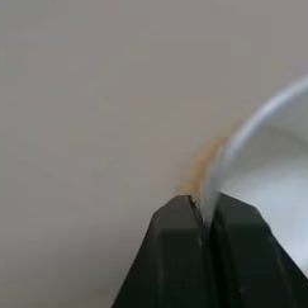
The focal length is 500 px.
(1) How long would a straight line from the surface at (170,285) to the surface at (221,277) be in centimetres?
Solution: 1.0
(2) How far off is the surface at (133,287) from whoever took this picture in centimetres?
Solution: 6.7
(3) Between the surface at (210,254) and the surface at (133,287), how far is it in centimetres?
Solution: 1.4
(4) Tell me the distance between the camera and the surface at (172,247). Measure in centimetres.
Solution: 7.0
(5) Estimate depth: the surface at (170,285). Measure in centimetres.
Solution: 6.4
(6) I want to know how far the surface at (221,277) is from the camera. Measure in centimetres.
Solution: 7.1
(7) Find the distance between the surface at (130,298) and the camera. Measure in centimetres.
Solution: 6.5
